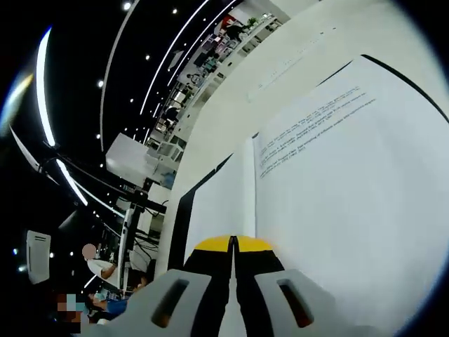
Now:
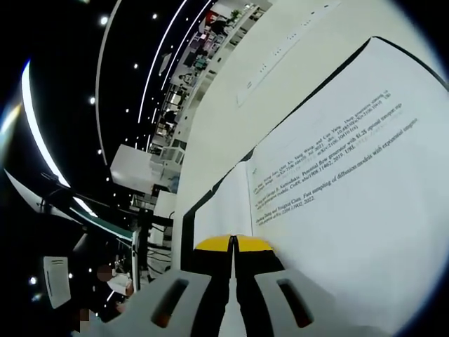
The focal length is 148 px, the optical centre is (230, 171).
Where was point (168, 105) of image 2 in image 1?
[172, 102]
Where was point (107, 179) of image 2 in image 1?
[101, 165]
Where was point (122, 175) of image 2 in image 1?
[116, 164]
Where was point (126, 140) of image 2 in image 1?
[126, 129]
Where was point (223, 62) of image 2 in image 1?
[235, 65]
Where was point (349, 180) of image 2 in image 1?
[331, 137]
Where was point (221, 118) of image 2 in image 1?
[230, 112]
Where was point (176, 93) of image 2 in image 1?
[181, 91]
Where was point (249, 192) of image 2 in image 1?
[255, 158]
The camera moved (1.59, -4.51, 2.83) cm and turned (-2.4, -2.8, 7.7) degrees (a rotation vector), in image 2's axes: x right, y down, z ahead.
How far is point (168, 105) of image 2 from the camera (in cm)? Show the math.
Match in image 1: (172, 102)
Lens distortion: too large to triangulate
Depth by eye ~ 483.3 cm
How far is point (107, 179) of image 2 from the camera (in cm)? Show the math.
Match in image 1: (101, 165)
Lens distortion: too large to triangulate
Depth by eye ~ 366.3 cm
